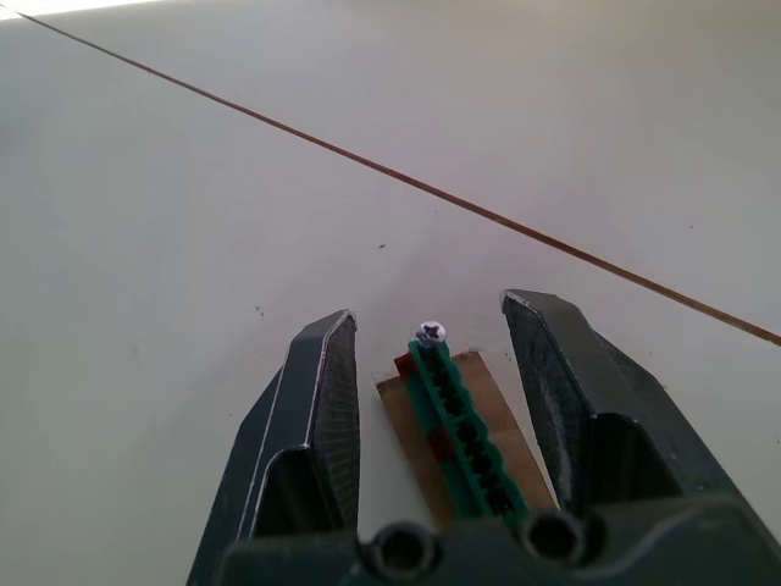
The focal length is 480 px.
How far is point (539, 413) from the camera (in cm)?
8.2
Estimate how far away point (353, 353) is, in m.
0.100
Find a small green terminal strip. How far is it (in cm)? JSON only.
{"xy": [481, 487], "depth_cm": 9.2}
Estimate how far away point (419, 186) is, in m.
0.160
